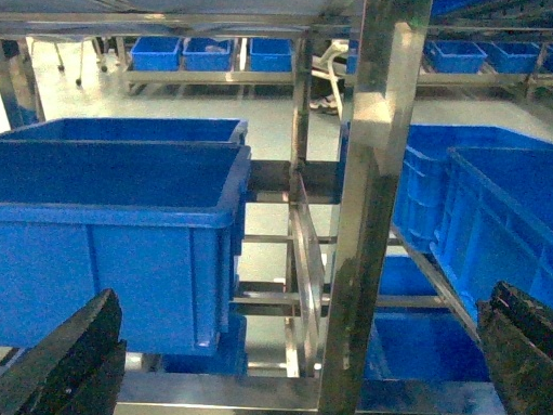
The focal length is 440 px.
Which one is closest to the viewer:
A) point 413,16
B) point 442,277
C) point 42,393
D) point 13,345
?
point 42,393

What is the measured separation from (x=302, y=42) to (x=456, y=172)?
1.669 feet

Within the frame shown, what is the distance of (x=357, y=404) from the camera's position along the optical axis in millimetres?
414

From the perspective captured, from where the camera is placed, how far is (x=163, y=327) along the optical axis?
0.453 meters

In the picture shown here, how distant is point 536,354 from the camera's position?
0.084 meters

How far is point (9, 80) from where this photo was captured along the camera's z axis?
100.5cm

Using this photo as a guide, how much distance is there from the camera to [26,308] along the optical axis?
45.1cm

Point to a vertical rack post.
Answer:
(370, 207)

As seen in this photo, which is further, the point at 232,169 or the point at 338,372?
the point at 232,169

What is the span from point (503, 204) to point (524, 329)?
425mm

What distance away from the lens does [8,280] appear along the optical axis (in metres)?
0.438

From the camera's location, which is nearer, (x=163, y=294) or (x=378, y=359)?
(x=163, y=294)

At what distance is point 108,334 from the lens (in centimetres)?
9.1

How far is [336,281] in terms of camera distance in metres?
0.341

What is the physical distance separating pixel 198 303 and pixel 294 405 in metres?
0.138

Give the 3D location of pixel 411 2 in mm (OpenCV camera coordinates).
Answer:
(73, -111, 237)

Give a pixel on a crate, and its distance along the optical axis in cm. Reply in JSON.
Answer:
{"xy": [82, 228], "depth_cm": 40.9}

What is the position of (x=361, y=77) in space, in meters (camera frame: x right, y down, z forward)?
(0.050, -0.077, 0.257)

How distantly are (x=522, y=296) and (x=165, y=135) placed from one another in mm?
1034
